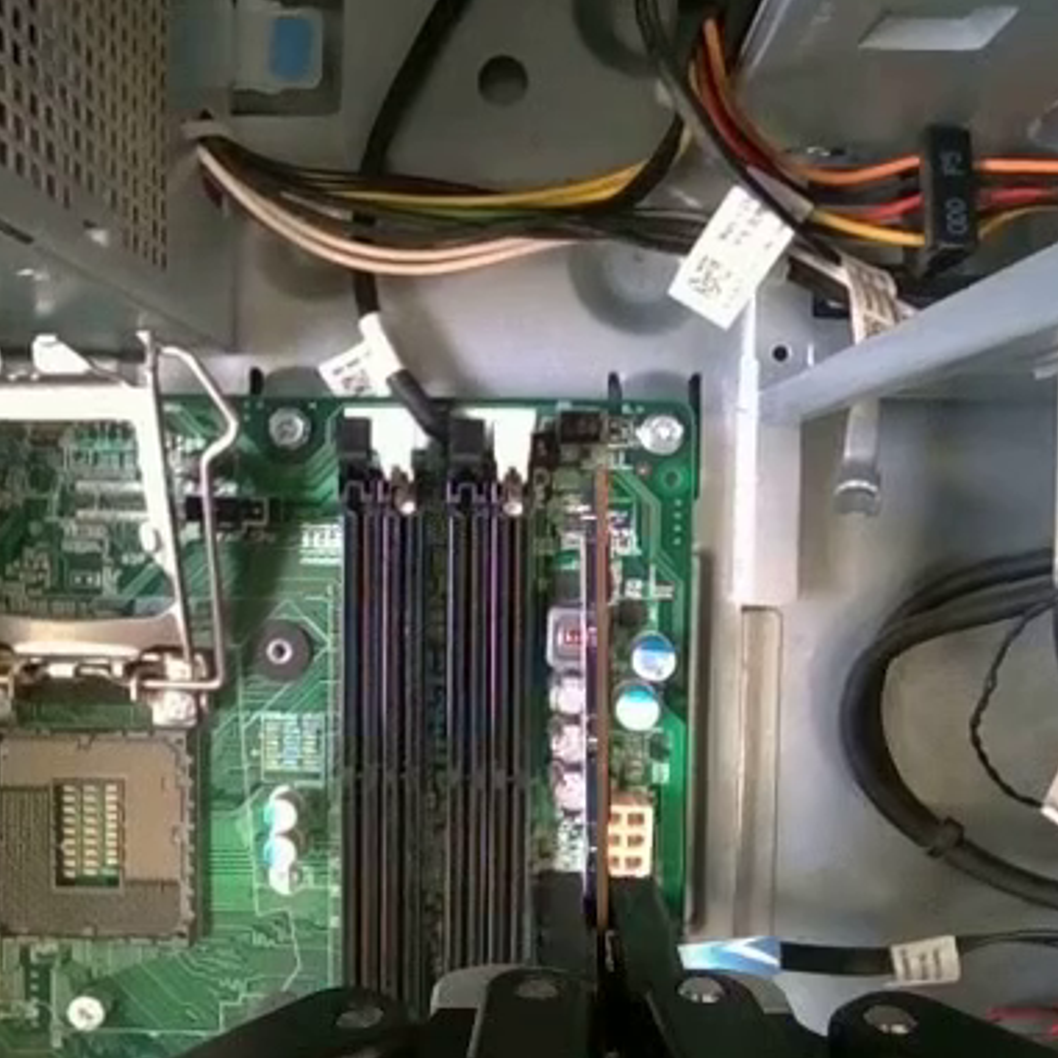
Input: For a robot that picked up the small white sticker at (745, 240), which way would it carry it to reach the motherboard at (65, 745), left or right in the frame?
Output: left
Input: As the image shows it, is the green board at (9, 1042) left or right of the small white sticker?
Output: left
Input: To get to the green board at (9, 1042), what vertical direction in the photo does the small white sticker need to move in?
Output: down
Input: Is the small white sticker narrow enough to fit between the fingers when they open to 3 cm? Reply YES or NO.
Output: YES
